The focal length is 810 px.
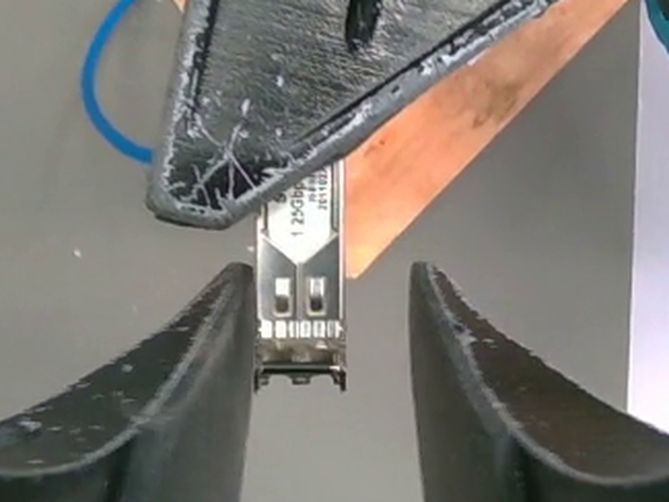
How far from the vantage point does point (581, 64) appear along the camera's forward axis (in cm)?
67.0

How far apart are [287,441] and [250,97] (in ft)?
1.387

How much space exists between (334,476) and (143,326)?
0.168 meters

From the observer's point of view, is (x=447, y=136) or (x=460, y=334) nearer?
(x=460, y=334)

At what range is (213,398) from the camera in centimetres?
9.8

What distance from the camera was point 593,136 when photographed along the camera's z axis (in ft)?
2.244

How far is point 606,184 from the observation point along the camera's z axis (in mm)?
698

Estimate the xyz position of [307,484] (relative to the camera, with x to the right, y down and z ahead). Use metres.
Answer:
(-0.016, 0.145, 0.520)

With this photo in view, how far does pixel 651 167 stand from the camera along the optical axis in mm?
724

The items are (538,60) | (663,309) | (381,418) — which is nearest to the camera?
(381,418)

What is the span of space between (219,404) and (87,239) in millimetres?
346

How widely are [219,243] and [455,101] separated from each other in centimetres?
20.9

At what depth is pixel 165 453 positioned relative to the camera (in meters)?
0.075

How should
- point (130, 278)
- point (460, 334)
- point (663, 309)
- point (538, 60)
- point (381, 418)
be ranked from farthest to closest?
point (663, 309)
point (538, 60)
point (381, 418)
point (130, 278)
point (460, 334)

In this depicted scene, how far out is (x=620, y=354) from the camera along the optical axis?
0.718 meters

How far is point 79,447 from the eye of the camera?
0.245 ft

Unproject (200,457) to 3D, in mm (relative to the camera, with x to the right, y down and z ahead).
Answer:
(-15, 23, 92)

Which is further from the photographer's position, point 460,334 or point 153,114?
point 153,114

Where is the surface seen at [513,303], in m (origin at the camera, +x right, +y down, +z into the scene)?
(0.139, 0.040, 0.630)

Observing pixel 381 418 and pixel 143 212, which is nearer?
pixel 143 212

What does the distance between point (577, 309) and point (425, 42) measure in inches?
23.86

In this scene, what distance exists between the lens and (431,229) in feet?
1.882

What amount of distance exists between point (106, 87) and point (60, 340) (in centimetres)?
13.5
